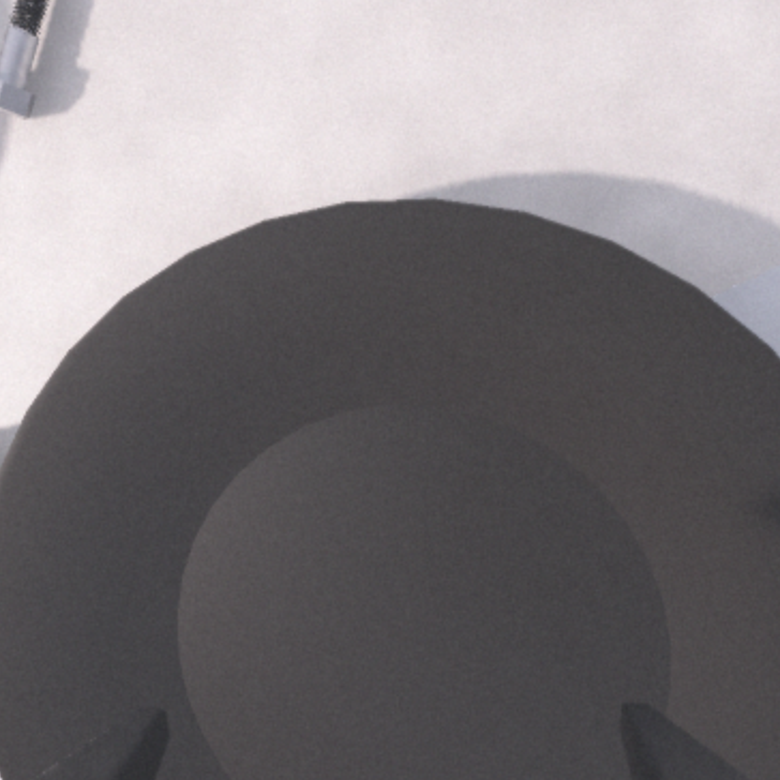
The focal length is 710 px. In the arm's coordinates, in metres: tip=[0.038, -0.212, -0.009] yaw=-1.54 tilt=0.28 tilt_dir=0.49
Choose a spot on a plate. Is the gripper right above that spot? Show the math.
Plate: pixel (438, 564)
Spot straight below the gripper: (448, 559)
Error right in the picture ≈ -0.002 m
Error up in the picture ≈ -0.001 m
Picture right, in the arm's axes = (cos(yaw), sin(yaw)) = (cos(-1.54), sin(-1.54)) = (0.031, -1.000)
Picture up, in the arm's axes = (-sin(yaw), cos(yaw)) = (1.000, 0.031)
Move = error right × picture right + error up × picture up = -0.002 × (0.031, -1.000) + (-0.001) × (1.000, 0.031) = (-0.001, 0.002) m
Goal = tip + move = (0.038, -0.212) + (-0.001, 0.002) = (0.037, -0.210) m
Distance to move = √((-0.001)² + 0.002²) = 0.002 m
Lined up (within 0.02 m)? 0.002 < 0.02, so yes
